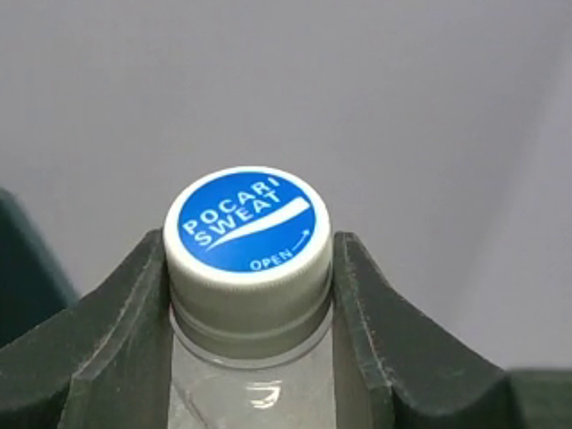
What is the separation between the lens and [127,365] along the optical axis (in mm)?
95

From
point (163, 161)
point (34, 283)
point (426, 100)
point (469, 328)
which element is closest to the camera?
point (34, 283)

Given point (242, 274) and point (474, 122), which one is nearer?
point (242, 274)

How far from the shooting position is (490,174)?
2.894 ft

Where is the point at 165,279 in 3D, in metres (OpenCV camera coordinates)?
(-0.021, 0.011, 0.124)

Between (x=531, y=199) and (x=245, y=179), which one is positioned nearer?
(x=245, y=179)

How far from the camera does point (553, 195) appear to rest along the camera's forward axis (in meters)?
0.864

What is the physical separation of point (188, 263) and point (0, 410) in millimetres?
60

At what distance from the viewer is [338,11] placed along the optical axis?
0.646 metres

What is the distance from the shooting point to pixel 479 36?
74.8cm

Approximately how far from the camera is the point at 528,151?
2.843 ft

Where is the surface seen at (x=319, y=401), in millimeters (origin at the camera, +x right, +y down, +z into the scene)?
(6, 36, 139)

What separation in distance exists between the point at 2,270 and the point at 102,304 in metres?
0.456

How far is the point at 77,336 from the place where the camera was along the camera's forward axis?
9.1 centimetres

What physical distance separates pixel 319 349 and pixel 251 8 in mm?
514

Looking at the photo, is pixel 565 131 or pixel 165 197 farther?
pixel 565 131

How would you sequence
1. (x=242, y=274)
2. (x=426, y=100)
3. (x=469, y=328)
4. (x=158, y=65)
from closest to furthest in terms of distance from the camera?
(x=242, y=274) < (x=158, y=65) < (x=426, y=100) < (x=469, y=328)

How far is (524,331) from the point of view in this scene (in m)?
0.909

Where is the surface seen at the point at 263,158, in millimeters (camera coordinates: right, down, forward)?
(-22, -57, 697)

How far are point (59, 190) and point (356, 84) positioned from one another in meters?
0.304

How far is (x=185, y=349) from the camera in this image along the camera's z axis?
133 millimetres

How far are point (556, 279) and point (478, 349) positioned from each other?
0.549 feet

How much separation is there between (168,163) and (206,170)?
0.132 feet
